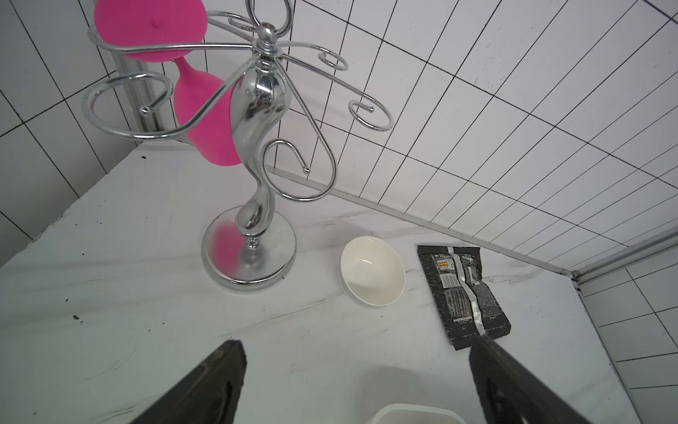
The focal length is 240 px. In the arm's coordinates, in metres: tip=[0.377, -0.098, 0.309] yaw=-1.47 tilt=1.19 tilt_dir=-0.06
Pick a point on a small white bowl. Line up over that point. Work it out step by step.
Small white bowl: at (373, 271)
Going straight down, the gripper lands at: (269, 401)
Gap right in the picture ≈ 0.149 m
Gap up in the picture ≈ 0.185 m
Picture right, in the arm's axes = (cos(yaw), sin(yaw)) = (cos(-1.47), sin(-1.47)) = (0.101, -0.995)
Picture up, in the arm's axes = (-sin(yaw), cos(yaw)) = (0.995, 0.101)
Move = gap right × picture right + gap up × picture up = 0.149 × (0.101, -0.995) + 0.185 × (0.995, 0.101) = (0.199, -0.130) m
Goal = tip + move = (0.377, -0.098) + (0.199, -0.130) = (0.576, -0.228) m
Distance to move = √(0.199² + (-0.130)²) = 0.238 m
Lined up before the move (within 0.02 m)? 0.238 ≥ 0.02, so no
